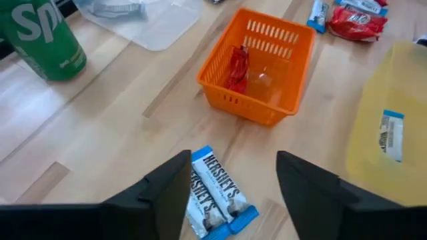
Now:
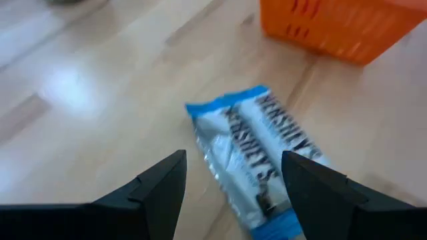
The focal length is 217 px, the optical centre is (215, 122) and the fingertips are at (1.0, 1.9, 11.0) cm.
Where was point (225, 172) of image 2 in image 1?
[187, 207]
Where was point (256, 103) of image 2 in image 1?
[203, 161]
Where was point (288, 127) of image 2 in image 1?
[222, 176]
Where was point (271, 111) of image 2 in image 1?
[212, 166]
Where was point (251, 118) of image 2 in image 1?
[200, 172]
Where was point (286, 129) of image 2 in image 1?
[221, 177]
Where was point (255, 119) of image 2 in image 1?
[203, 173]
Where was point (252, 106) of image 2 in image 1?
[201, 163]
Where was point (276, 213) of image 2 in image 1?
[213, 228]
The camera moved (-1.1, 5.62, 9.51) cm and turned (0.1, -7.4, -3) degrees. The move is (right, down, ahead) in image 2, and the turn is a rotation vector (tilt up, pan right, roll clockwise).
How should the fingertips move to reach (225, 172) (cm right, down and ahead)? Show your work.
In image 1: (187, 207)
Lens distortion: small
With the camera's turn undone = (187, 207) rotated by (-0.1, 7.4, 3) degrees = (211, 206)
Disparity in y = 206 - 172 = 34 px
Pixels from centre = 206 - 122 = 84 px
Depth = (focal length * move down - pixels from centre * move ahead) / disparity = (217 * 5.62 - 84 * 9.51) / 34 = (1219.54 - 798.84) / 34 = 420.7 / 34 = 12.4 cm
Right of the camera = (x - centre x) * depth / focal length = (225 - 215) * 12.4 / 217 = 0.6 cm
Down from the camera = (y - centre y) * depth / focal length = (172 - 122) * 12.4 / 217 = 2.9 cm
From the fingertips = (right, down, depth) - fingertips = (0.6, 2.9, 12.4) - (1.0, 1.9, 11.0) = (-0.4, 1.0, 1.4) cm
Is that point where the fingertips would close? maybe
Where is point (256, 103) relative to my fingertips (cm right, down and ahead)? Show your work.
In image 1: (203, 161)
Lens distortion: small
With the camera's turn undone = (203, 161) rotated by (-0.1, 7.4, 3) degrees = (229, 161)
Disparity in y = 161 - 103 = 58 px
Pixels from centre = 161 - 122 = 39 px
Depth = (focal length * move down - pixels from centre * move ahead) / disparity = (217 * 5.62 - 39 * 9.51) / 58 = (1219.54 - 370.89) / 58 = 848.65 / 58 = 14.6 cm
Right of the camera = (x - centre x) * depth / focal length = (256 - 215) * 14.6 / 217 = 2.8 cm
Down from the camera = (y - centre y) * depth / focal length = (103 - 122) * 14.6 / 217 = -1.3 cm
From the fingertips = (right, down, depth) - fingertips = (2.8, -1.3, 14.6) - (1.0, 1.9, 11.0) = (1.8, -3.2, 3.6) cm
Is that point where the fingertips would close? no
